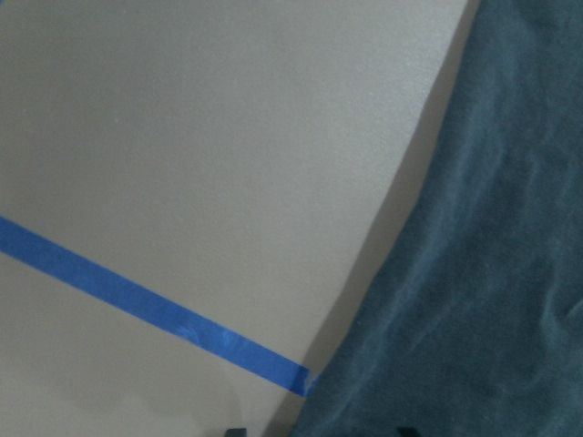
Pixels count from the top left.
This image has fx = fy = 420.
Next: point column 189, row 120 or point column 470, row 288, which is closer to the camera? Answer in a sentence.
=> Pretty sure it's point column 189, row 120.
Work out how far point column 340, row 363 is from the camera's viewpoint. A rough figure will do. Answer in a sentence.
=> It's about 16 cm away.
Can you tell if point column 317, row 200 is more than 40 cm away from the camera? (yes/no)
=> no
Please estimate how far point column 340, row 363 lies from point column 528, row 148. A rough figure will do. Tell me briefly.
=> Roughly 12 cm.
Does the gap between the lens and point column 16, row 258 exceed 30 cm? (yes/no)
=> no
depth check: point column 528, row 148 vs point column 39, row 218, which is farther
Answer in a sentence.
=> It would be point column 528, row 148.
